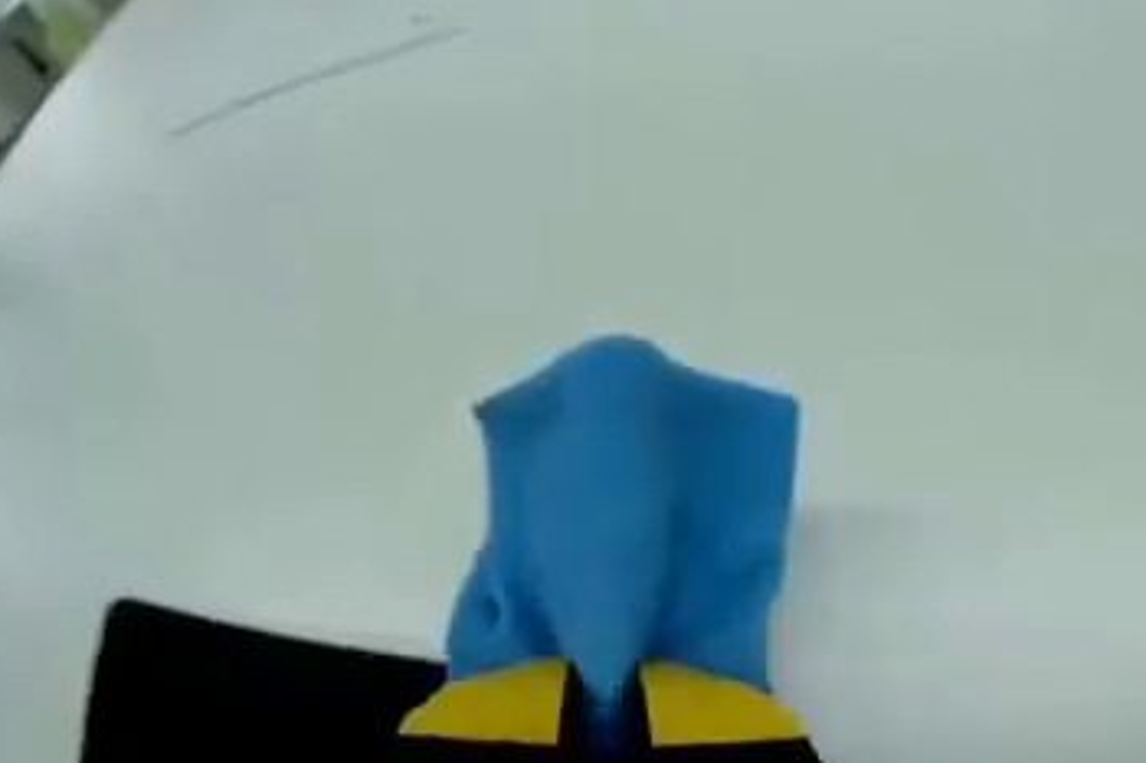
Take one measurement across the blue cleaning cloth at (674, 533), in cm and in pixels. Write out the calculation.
Physical span ≈ 5.4 cm
Endpoints: (488, 507), (783, 549)
Apparent span = √((783 - 488)² + (549 - 507)²) = 298 px
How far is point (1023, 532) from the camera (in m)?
0.18
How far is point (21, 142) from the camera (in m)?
0.71
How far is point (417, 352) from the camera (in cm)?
28.0
